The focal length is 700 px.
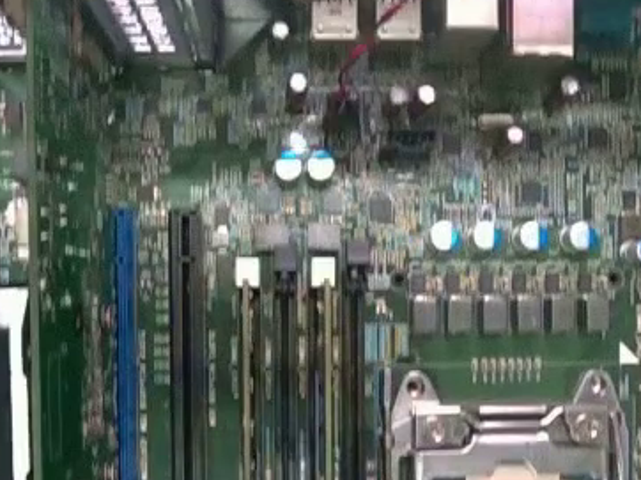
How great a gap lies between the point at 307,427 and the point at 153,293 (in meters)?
0.06

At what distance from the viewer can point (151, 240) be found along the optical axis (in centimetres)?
21.0

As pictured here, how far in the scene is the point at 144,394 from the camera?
20.5 cm

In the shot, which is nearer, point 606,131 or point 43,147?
point 43,147

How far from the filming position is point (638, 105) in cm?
22.3

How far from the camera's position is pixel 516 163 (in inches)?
8.60

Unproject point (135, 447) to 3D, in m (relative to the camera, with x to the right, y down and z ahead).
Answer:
(-0.055, 0.062, 0.203)

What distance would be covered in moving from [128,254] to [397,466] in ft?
0.33

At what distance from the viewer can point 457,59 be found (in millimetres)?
213

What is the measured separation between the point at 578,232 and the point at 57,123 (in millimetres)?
145

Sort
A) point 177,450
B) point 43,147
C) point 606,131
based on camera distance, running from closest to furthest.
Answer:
point 43,147, point 177,450, point 606,131

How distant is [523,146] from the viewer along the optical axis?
0.693ft

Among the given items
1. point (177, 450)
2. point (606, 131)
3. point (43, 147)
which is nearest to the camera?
point (43, 147)

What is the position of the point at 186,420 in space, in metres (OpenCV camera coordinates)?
(-0.039, 0.053, 0.202)

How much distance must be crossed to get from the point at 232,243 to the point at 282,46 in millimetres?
60

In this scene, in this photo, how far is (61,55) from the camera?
0.512 ft

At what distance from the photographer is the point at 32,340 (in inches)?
5.33

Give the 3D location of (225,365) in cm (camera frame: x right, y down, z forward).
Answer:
(-2.8, 3.8, 20.6)

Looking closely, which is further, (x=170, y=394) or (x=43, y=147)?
(x=170, y=394)

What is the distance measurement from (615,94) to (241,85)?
11.4cm

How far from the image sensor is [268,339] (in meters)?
0.21

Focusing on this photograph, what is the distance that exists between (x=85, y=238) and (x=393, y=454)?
10.8cm

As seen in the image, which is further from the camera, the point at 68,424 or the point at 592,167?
the point at 592,167
